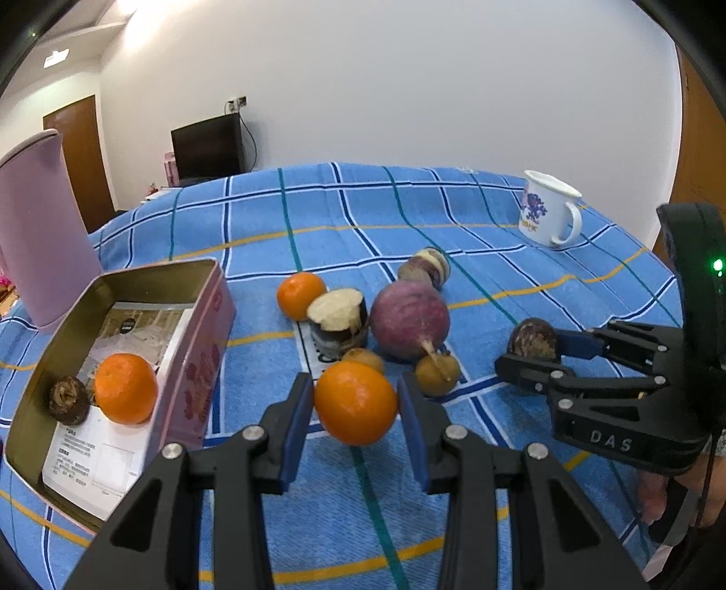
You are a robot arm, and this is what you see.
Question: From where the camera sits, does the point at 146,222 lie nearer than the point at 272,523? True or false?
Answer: false

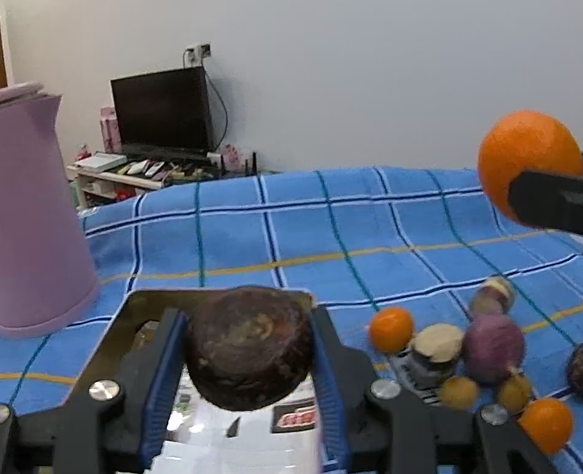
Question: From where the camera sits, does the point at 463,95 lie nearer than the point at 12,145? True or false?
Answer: false

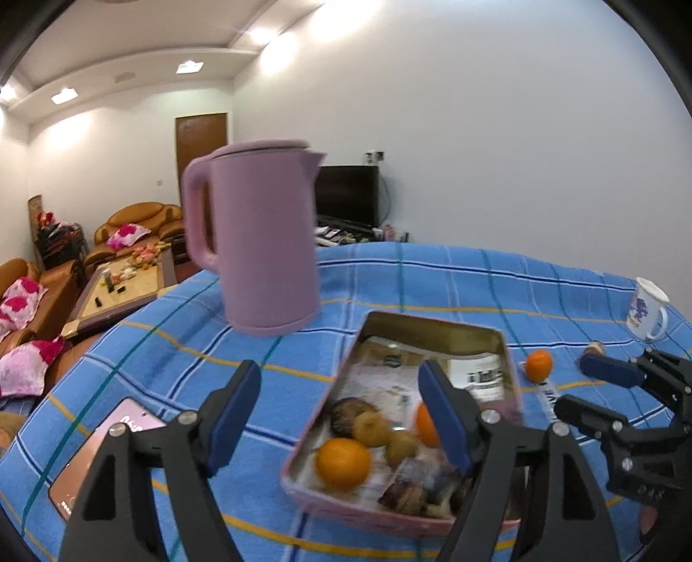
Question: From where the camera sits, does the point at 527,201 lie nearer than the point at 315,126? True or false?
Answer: true

